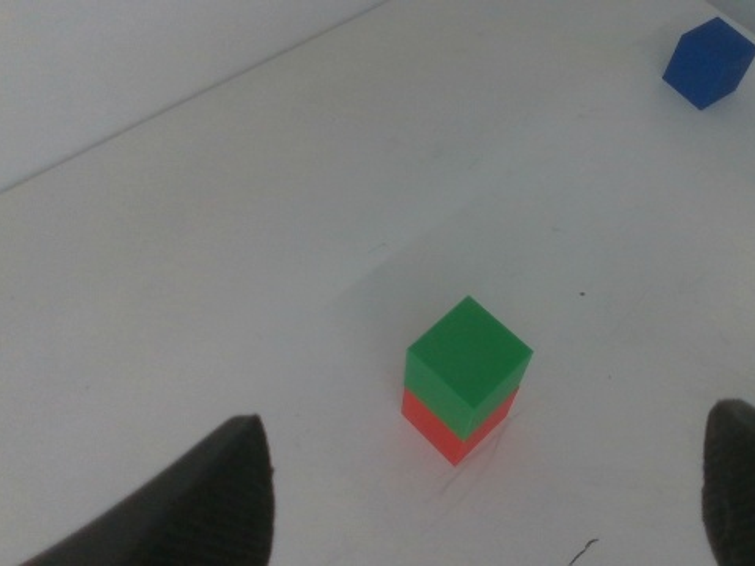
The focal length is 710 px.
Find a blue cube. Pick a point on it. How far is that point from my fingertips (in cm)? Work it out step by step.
Where the fingertips would meet: pixel (498, 457), depth ≈ 11.9 cm
Blue cube: pixel (714, 52), depth ≈ 63.5 cm
Forward = object depth − fingertip depth = 63.5 − 11.9 = 51.6 cm
Right of the fingertips ≈ 20.8 cm
Down from the fingertips ≈ -23.7 cm
Straight-line distance = √(forward² + right² + down²) = √(51.6² + 20.8² + (-23.7)²) = 60.5 cm
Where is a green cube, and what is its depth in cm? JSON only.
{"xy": [466, 359], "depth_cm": 37.3}
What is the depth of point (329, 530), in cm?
43.7
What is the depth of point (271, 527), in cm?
11.8
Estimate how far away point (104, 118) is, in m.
0.536
